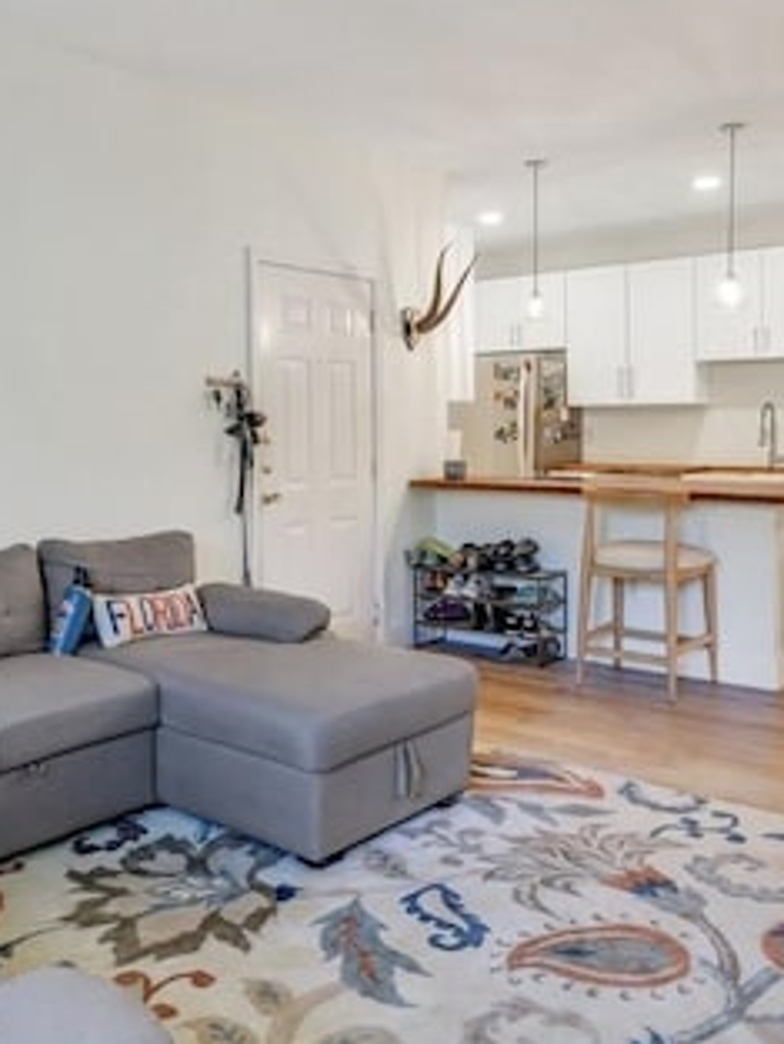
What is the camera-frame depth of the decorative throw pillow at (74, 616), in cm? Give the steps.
Opposite edges: (80, 565), (61, 655)
Real span across the view ≈ 31.1 cm
Apparent span = √((80 − 61)² + (655 − 565)²) = 92 px
Focal length ≈ 1030 px
Depth = focal length × real span / apparent span = 1030 × 31.1 / 92 = 348.2 cm
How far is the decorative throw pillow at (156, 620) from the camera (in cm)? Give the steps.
Opposite edges: (92, 621), (204, 610)
Real span across the view ≈ 39.2 cm
Apparent span = √((204 − 92)² + (621 − 610)²) = 113 px
Depth = focal length × real span / apparent span = 1030 × 39.2 / 113 = 357.3 cm
